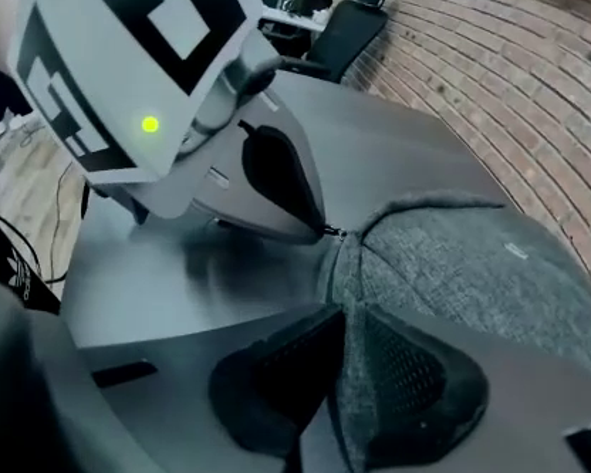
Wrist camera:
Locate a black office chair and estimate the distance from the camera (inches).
350,31, 30.9 inches

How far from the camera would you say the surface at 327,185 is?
About 10.1 inches.

